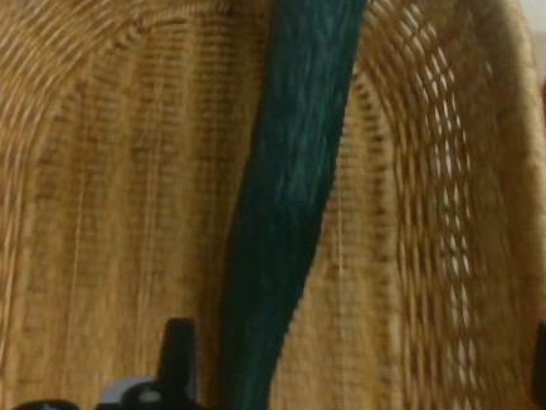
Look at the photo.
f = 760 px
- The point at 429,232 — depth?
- approx. 33.9 cm
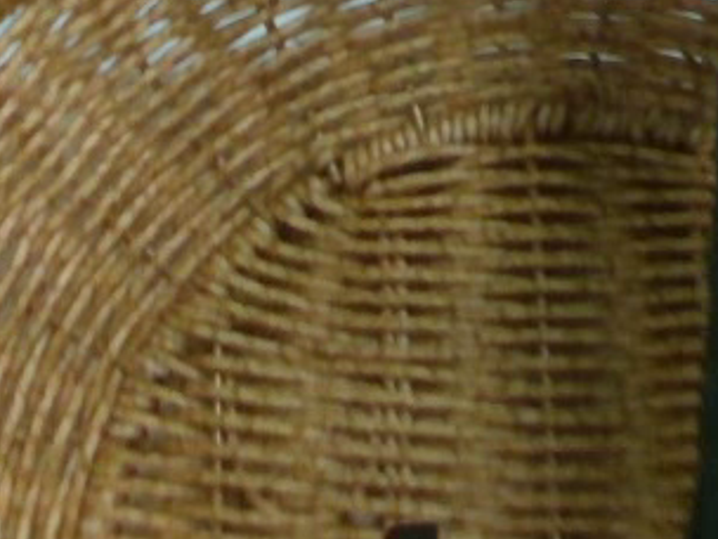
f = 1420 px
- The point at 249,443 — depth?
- approx. 28.1 cm
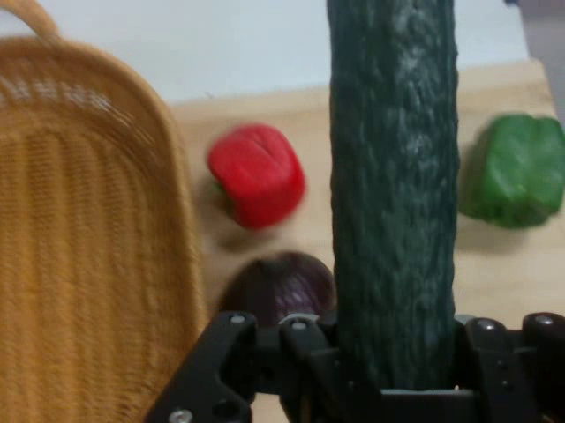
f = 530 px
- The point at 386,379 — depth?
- approx. 12.2 cm
